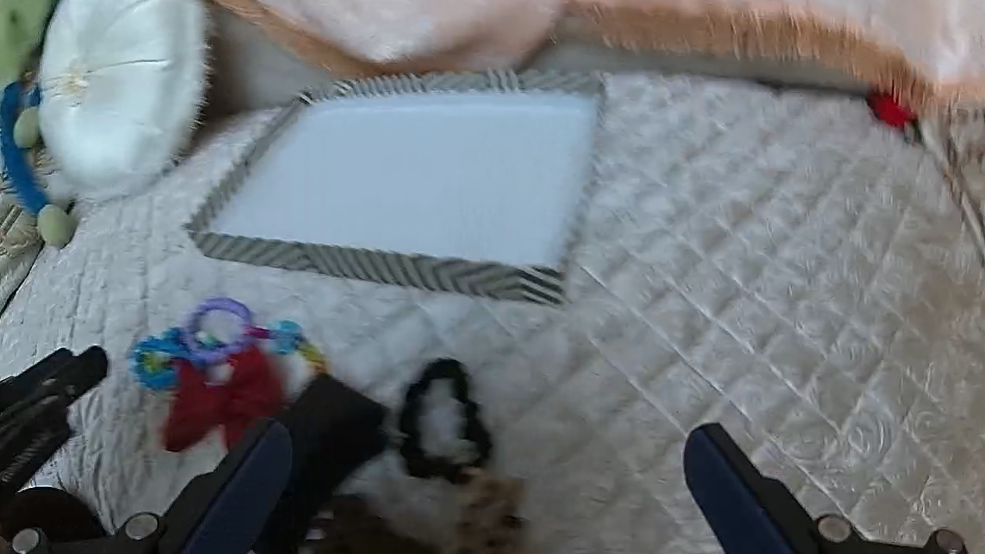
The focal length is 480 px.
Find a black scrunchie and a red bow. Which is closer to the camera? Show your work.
Black scrunchie: pixel (420, 464), depth ≈ 23.0 cm
Red bow: pixel (252, 393), depth ≈ 26.0 cm
Comparison: 23.0 < 26.0
Answer: black scrunchie
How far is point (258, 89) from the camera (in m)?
0.605
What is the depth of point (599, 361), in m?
0.260
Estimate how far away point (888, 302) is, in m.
0.235
